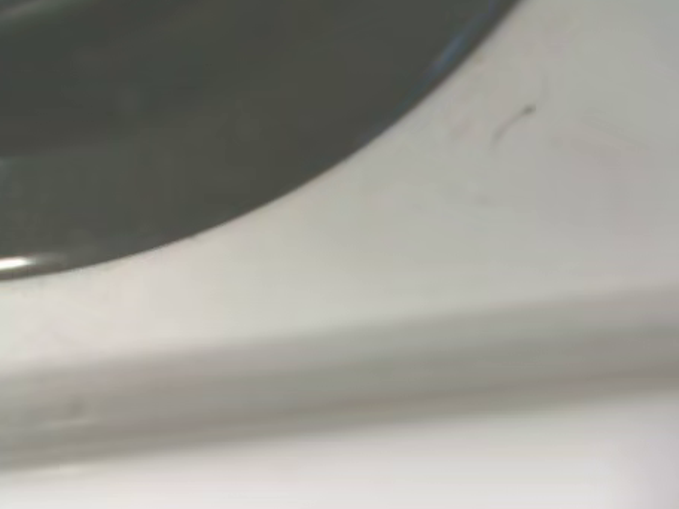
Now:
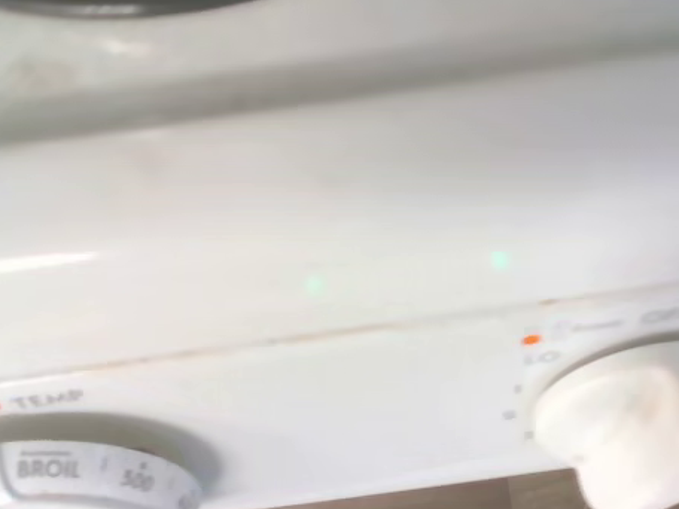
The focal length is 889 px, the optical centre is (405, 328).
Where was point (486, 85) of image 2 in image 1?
[417, 426]
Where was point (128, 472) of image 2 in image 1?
out of view
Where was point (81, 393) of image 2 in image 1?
out of view
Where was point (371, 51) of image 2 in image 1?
[264, 340]
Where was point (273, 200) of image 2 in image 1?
out of view
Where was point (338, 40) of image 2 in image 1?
[219, 325]
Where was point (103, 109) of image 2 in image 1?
out of view
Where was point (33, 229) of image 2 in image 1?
out of view
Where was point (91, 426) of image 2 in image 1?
out of view
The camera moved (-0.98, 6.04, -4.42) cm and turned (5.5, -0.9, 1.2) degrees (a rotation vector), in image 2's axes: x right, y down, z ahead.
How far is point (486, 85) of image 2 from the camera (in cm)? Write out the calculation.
Match in image 1: (417, 426)
Lens distortion: small
Corrected for the turn = (417, 426) rotated by (-5.5, 0.9, -1.2) degrees = (434, 513)
Shift in y = 513 - 85 = 428 px
Pixels from centre = 513 - 328 = 185 px
Depth = (focal length × move down - pixels from centre × move ahead) / shift = (889 × 6.04 - 185 × (-4.42)) / 428 = (5369.56 - (-817.7)) / 428 = 6187.26 / 428 = 14.5 cm
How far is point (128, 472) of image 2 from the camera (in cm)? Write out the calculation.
Match in image 1: out of view, so can't triangulate
Depth ≈ 18.2 cm
